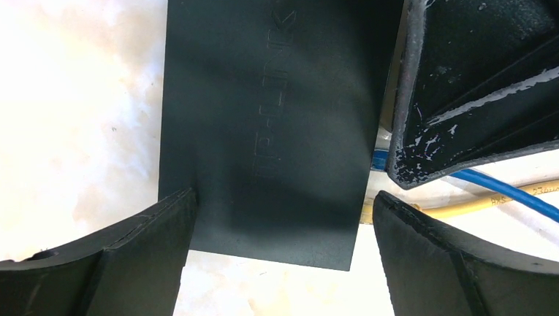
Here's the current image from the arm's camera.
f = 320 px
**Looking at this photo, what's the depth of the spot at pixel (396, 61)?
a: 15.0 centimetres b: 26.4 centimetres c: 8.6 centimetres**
a

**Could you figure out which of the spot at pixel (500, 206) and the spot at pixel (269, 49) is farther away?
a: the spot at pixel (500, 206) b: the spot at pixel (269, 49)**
a

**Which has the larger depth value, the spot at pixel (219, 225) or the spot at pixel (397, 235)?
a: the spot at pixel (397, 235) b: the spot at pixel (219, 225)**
b

